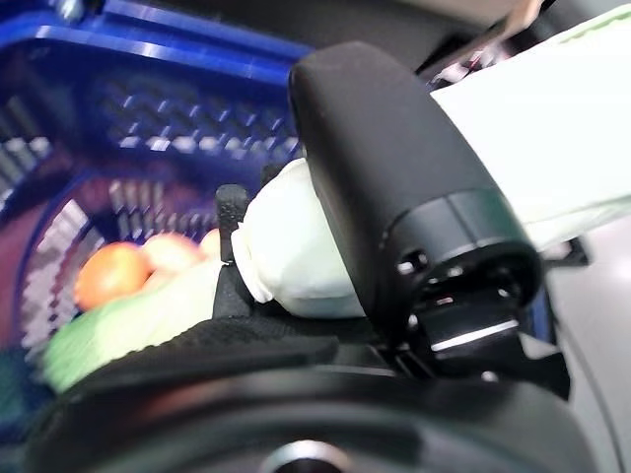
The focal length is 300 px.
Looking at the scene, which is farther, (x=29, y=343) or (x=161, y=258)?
(x=161, y=258)

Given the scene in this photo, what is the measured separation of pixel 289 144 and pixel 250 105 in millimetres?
66

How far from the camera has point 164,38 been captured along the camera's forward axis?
0.23 metres

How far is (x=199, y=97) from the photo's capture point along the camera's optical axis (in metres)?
0.26

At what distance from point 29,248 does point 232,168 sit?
0.20 meters

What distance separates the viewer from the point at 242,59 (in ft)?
0.83

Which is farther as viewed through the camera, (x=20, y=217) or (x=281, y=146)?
(x=281, y=146)

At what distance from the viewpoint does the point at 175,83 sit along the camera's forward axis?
0.811 ft

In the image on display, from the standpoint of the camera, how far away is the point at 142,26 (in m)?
0.22

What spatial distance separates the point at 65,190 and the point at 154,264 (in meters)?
0.11

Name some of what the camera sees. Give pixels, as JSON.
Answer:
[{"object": "white stem", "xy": [297, 260]}]

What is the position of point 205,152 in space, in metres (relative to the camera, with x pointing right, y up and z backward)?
(-0.113, 0.084, -0.318)

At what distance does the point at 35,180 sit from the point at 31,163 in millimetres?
15

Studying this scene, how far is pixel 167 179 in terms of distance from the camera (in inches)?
13.20

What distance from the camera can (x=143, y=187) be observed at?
33.5 cm

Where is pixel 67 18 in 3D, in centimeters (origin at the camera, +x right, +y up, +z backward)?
(-16.8, 14.7, -20.1)

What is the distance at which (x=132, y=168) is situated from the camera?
0.31 meters
